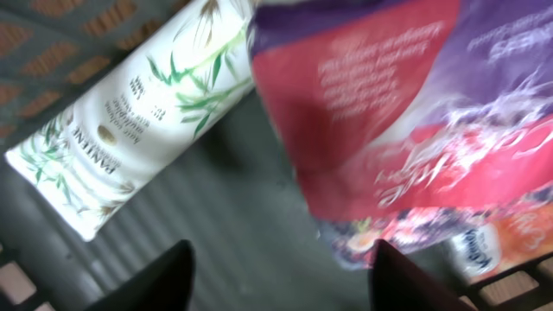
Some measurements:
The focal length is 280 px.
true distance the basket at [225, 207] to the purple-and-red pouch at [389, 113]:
5.1 inches
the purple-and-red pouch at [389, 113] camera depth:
4.0 inches
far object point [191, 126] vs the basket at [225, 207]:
the basket at [225, 207]
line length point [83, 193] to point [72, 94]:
2.4 inches
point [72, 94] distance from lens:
6.6 inches
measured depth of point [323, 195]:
4.7 inches
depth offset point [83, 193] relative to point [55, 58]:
1.6 inches
